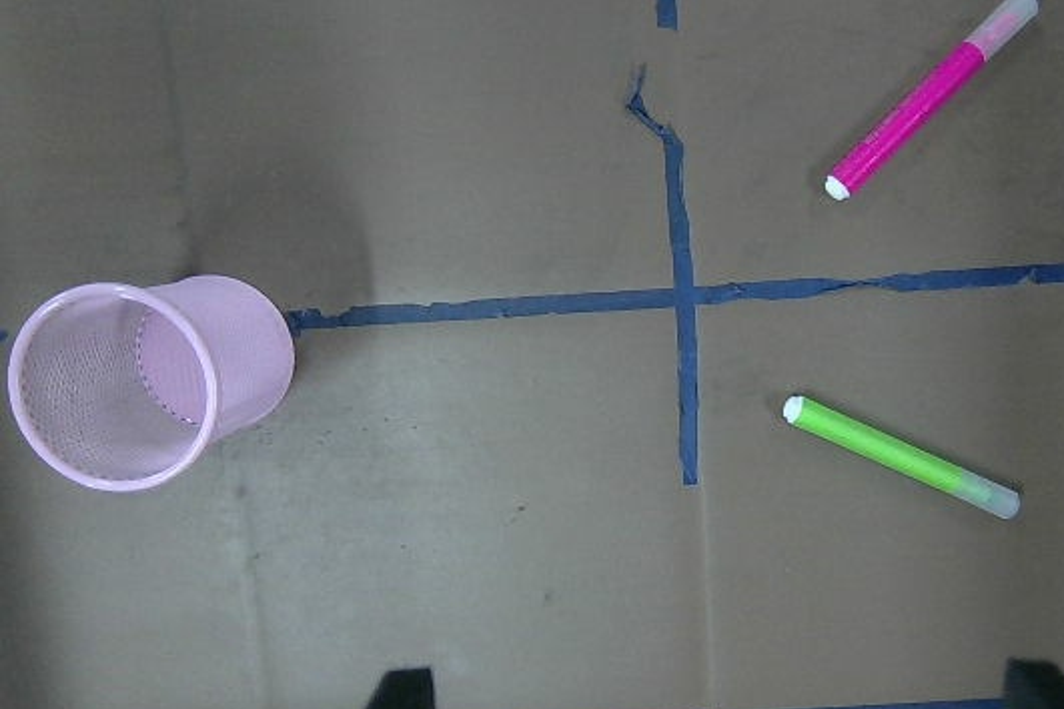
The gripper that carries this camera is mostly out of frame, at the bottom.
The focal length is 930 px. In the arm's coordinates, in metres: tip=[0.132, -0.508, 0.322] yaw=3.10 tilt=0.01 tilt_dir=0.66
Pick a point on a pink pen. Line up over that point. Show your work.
Pink pen: pixel (932, 93)
Where the gripper would land: (676, 398)
Offset right in the picture ≈ 0.128 m
Offset up in the picture ≈ 0.152 m
Picture right, in the arm's axes = (cos(yaw), sin(yaw)) = (cos(3.10), sin(3.10)) = (-0.999, 0.042)
Picture up, in the arm's axes = (-sin(yaw), cos(yaw)) = (-0.042, -0.999)
Move = offset right × picture right + offset up × picture up = 0.128 × (-0.999, 0.042) + 0.152 × (-0.042, -0.999) = (-0.134, -0.146) m
Target = tip + move = (0.132, -0.508) + (-0.134, -0.146) = (-0.002, -0.654) m
Distance to move = √((-0.134)² + (-0.146)²) = 0.198 m
Lined up already (within 0.02 m)? 0.198 ≥ 0.02, so no
